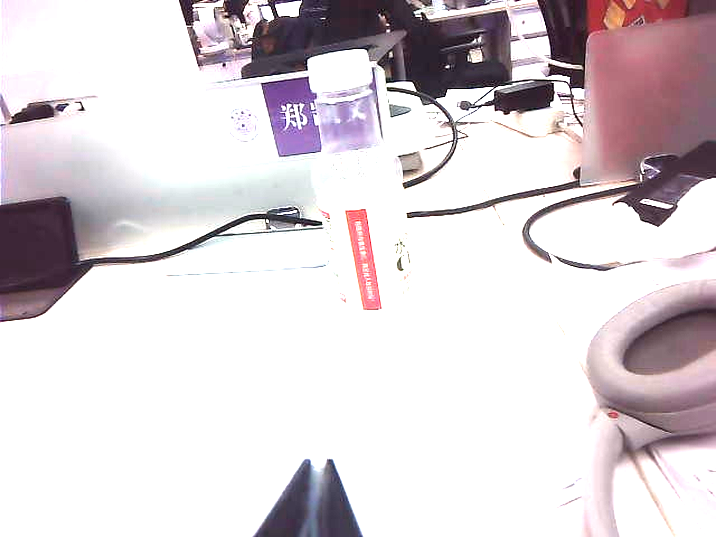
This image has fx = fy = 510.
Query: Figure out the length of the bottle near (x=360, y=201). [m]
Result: The true length of the bottle near (x=360, y=201), not its pixel size, is 0.200 metres.
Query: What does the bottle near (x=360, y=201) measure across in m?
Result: Edge to edge, the bottle near (x=360, y=201) spans 0.061 metres.
